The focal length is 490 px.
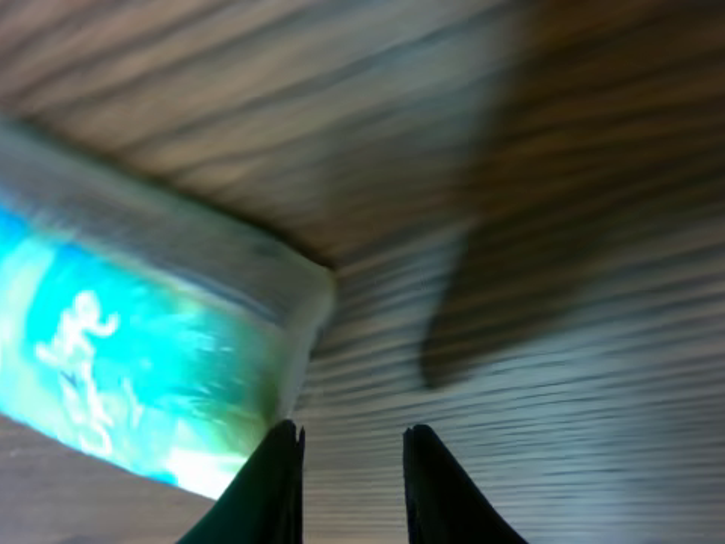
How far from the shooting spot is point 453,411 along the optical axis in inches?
4.18

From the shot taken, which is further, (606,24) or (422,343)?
(422,343)

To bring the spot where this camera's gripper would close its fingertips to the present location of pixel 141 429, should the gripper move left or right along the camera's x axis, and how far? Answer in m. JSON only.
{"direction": "left", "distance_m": 0.044}

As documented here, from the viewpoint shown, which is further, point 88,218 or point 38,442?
point 38,442

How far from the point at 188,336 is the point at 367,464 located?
5.9 centimetres

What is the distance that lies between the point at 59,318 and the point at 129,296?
0.051 feet

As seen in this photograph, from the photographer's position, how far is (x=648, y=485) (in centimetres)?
10.3

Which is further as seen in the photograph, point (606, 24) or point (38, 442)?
point (38, 442)

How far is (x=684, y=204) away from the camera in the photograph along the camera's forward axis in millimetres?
73

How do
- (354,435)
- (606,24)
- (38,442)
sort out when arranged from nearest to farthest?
(606,24) → (354,435) → (38,442)

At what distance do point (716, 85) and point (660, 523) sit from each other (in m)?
0.094

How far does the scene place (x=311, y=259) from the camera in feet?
0.311

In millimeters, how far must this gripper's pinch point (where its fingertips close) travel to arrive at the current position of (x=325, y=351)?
22

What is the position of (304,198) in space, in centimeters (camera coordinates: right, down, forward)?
(-1.0, -1.3, 8.8)

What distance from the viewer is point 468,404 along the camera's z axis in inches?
4.08

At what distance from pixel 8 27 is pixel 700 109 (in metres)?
0.112

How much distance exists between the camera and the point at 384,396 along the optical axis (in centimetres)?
10.9

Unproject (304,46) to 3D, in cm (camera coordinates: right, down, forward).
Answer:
(-0.9, -3.5, 7.5)

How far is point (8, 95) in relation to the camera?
0.305 feet

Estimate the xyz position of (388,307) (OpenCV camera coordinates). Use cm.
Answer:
(0.5, 0.7, 9.6)

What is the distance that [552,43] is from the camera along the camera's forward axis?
66mm

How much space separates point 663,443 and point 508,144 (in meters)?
0.069

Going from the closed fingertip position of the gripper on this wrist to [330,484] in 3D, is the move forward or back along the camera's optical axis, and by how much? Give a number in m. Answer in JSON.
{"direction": "forward", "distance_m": 0.036}

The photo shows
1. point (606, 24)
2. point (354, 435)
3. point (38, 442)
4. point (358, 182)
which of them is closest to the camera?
point (606, 24)

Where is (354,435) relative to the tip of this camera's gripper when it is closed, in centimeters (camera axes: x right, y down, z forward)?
(-0.3, 0.5, 2.3)

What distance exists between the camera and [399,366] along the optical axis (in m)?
0.103

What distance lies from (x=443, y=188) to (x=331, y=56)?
0.027 meters
